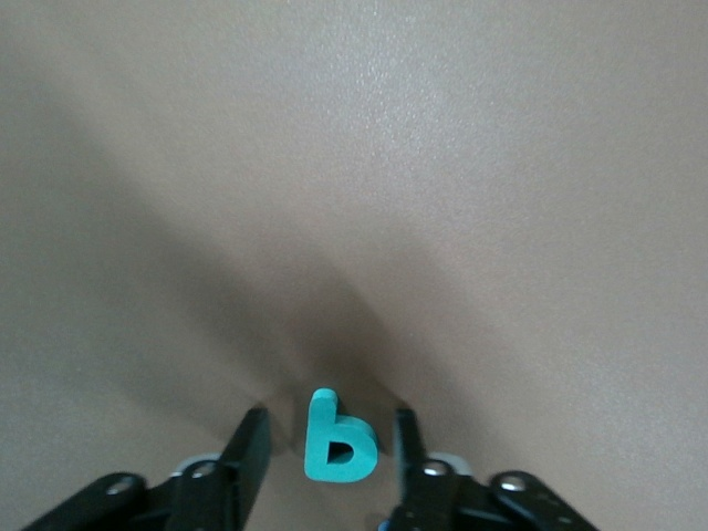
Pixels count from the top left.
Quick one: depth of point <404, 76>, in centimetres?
13.7 centimetres
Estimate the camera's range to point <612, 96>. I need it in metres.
0.137 metres
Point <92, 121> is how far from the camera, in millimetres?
139 millimetres
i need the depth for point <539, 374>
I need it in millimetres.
152 millimetres
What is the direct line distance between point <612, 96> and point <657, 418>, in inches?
4.5 inches
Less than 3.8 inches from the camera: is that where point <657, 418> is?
no
